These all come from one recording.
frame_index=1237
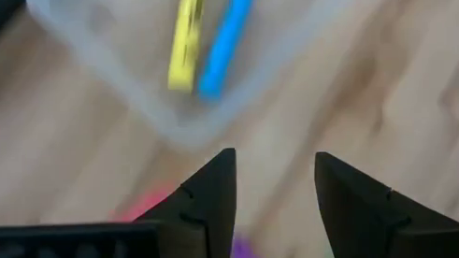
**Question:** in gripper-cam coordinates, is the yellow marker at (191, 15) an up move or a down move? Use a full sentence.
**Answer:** Going by the hand-eye camera, the hand must shift toward the yellow marker at (191, 15) up.

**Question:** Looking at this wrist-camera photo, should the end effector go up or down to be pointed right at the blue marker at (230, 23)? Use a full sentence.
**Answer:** In the wrist camera image, pointing straight at the blue marker at (230, 23) requires the gripper to move up.

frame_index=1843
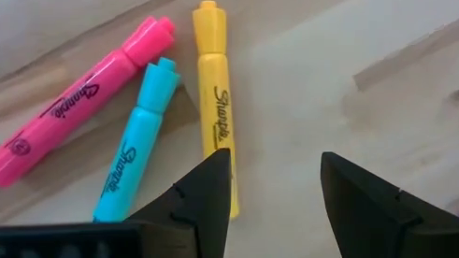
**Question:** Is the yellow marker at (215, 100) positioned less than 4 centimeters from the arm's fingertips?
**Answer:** No

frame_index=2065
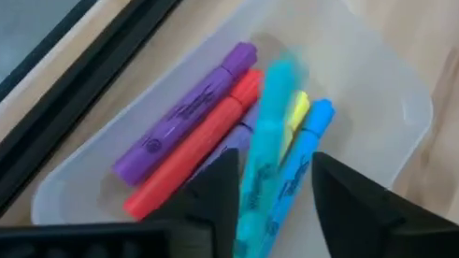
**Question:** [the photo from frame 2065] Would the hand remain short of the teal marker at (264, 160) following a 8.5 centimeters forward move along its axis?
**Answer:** No

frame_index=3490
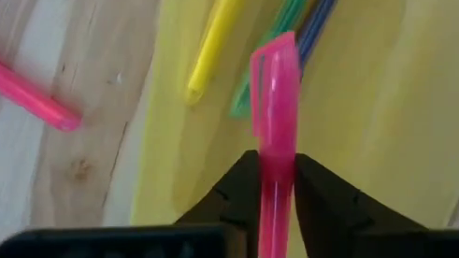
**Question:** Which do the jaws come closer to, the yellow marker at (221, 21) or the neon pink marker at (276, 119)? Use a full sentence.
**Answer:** The hand is nearer to either the yellow marker at (221, 21) or the neon pink marker at (276, 119), and that one is the neon pink marker.

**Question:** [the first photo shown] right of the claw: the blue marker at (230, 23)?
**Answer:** No

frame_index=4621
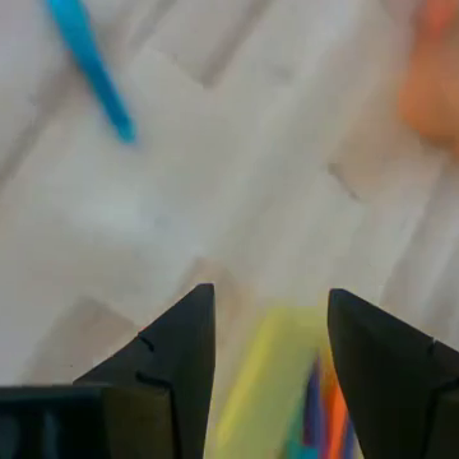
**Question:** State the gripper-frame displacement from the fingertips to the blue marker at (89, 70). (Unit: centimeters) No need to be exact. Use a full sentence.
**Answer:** For the jaws to reach the blue marker at (89, 70), they need to travel 8 centimeters to the left, 6 centimeters up and 12 centimeters forward.

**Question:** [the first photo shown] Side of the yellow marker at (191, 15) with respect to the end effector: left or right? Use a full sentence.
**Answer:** The lateral correction needed for the yellow marker at (191, 15) is to the left.

